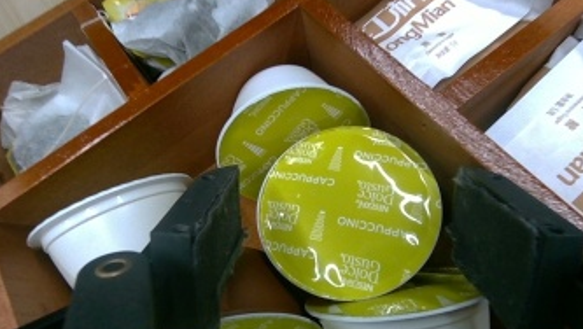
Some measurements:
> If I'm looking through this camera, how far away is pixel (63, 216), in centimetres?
The camera is 11.0 cm from pixel (63, 216).
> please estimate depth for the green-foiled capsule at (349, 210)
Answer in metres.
About 0.106 m from the camera.
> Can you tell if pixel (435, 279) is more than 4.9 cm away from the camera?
yes
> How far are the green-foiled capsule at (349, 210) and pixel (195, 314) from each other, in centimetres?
Around 5.3 cm, point to point.
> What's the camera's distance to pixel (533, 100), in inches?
The camera is 4.3 in from pixel (533, 100).
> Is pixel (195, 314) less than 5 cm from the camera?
no
